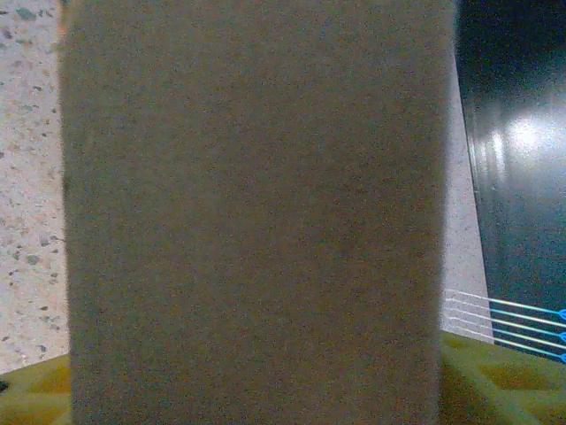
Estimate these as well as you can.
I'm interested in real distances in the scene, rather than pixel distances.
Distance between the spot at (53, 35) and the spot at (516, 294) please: 52.2 centimeters
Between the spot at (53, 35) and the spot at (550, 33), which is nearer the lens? the spot at (53, 35)
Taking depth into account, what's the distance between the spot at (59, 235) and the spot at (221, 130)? 11.3 centimeters
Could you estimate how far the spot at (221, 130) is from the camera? 4.8 centimeters
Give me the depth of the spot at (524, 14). 30.0 centimeters
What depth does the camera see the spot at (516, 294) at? 43.9 centimeters
